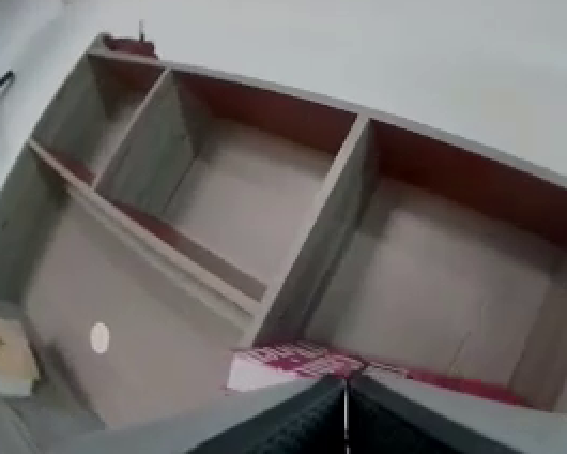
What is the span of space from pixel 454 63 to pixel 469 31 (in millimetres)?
82

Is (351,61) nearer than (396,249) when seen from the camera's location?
No

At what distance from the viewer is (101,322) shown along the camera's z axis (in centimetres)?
53.7

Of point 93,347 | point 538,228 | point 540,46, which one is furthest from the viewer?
point 93,347

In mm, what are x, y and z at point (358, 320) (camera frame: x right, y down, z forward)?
(88, 114, 375)

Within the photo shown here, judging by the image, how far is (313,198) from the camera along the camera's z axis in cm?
43.7

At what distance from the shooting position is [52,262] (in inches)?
25.00

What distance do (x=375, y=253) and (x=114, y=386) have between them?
47.0 cm

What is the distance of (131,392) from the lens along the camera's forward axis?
0.477 meters

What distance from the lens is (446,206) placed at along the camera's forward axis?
367 mm

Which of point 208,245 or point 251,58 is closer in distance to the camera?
point 208,245

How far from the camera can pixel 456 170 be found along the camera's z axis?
11.55 inches

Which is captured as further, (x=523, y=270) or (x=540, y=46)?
(x=540, y=46)

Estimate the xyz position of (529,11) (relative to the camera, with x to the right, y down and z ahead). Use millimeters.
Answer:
(412, -380, 392)

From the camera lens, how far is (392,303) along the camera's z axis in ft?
1.195

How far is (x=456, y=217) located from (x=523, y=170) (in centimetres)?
13.8

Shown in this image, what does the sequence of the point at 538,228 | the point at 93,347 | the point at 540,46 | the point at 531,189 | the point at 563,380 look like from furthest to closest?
the point at 93,347, the point at 540,46, the point at 538,228, the point at 531,189, the point at 563,380

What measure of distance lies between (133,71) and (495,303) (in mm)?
664

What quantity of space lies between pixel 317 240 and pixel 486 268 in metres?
0.209

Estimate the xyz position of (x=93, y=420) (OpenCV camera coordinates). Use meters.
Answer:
(-0.324, 0.316, 0.471)

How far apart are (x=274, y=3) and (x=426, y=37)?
345 mm

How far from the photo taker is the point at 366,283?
383 mm

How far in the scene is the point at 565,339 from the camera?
204 millimetres
